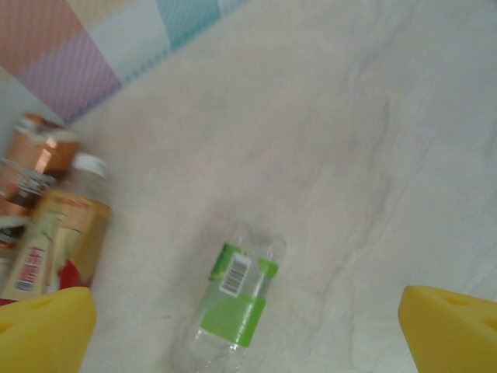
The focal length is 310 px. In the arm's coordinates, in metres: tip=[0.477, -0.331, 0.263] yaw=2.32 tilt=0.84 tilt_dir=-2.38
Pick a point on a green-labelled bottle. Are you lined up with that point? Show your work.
Green-labelled bottle: at (237, 291)
Where the gripper would land if it went straight down: (248, 307)
Offset right in the picture ≈ -0.009 m
Offset up in the picture ≈ 0.012 m
Picture right, in the arm's axes = (cos(yaw), sin(yaw)) = (cos(2.32), sin(2.32)) = (-0.681, 0.732)
Picture up, in the arm's axes = (-sin(yaw), cos(yaw)) = (-0.732, -0.681)
Move = offset right × picture right + offset up × picture up = -0.009 × (-0.681, 0.732) + 0.012 × (-0.732, -0.681) = (-0.003, -0.015) m
Target = tip + move = (0.477, -0.331) + (-0.003, -0.015) = (0.474, -0.346) m
Length of the move = √((-0.003)² + (-0.015)²) = 0.015 m
Lined up (within 0.02 m)? 0.015 < 0.02, so yes
